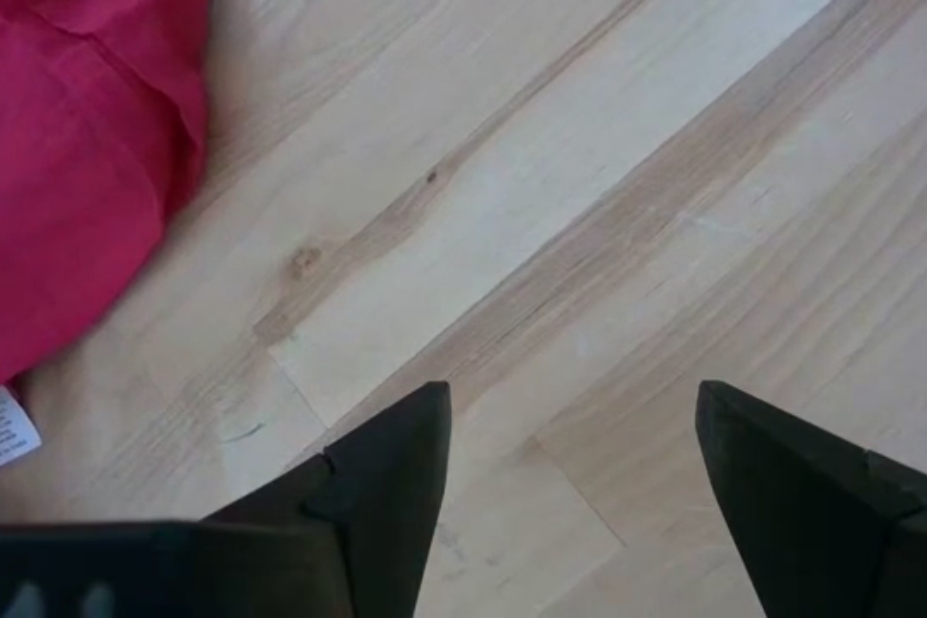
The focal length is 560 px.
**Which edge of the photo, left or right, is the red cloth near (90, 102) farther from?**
right

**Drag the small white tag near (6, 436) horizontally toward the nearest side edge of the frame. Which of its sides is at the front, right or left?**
left

